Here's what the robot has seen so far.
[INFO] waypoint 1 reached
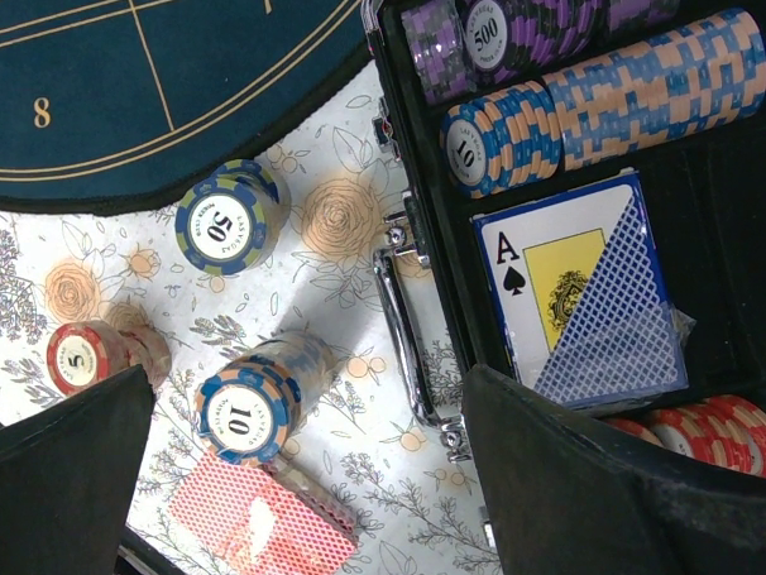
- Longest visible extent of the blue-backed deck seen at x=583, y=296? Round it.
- Roughly 0.09 meters.
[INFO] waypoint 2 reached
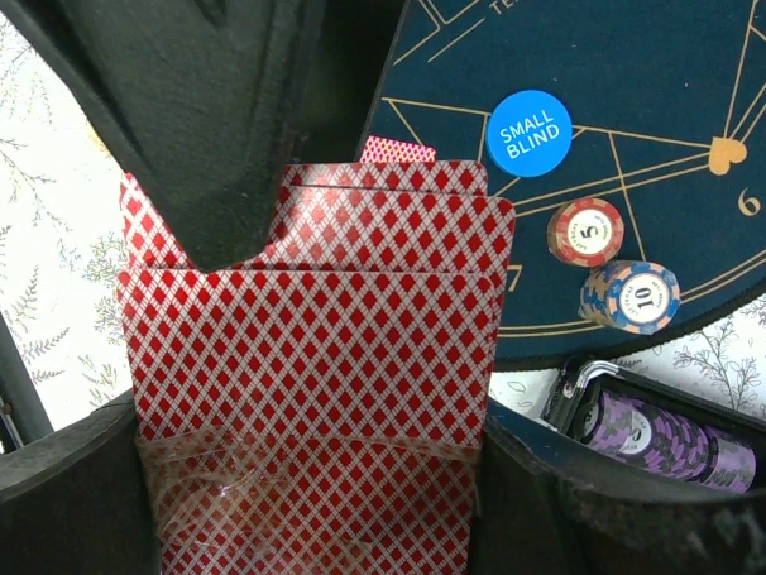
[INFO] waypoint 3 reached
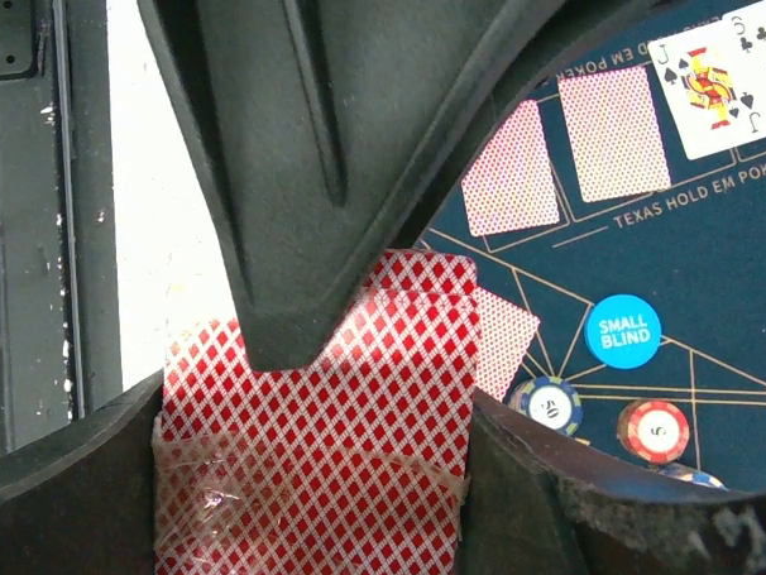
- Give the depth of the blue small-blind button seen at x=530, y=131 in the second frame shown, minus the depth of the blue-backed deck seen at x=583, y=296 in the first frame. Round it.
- 0.09 meters.
